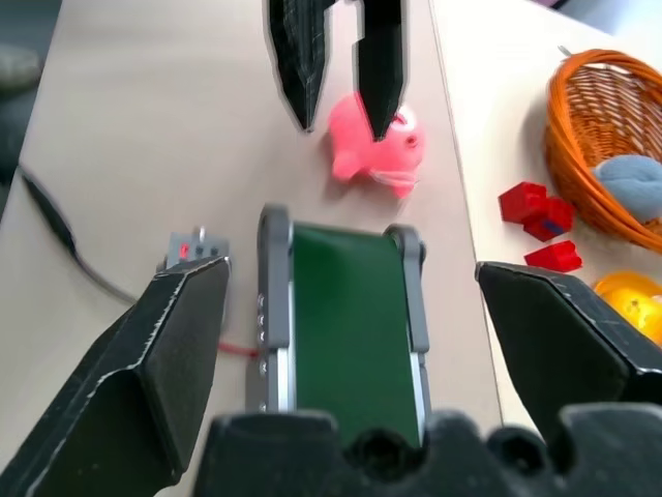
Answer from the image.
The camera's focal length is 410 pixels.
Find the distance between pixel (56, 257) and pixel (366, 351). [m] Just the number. 0.205
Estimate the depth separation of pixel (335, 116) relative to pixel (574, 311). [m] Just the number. 0.278
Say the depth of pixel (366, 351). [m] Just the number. 0.253
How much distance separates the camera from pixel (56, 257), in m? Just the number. 0.256
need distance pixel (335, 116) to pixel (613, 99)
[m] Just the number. 0.439
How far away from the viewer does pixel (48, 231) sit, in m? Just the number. 0.259
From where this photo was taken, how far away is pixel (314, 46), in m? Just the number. 0.156
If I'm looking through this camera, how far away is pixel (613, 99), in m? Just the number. 0.548
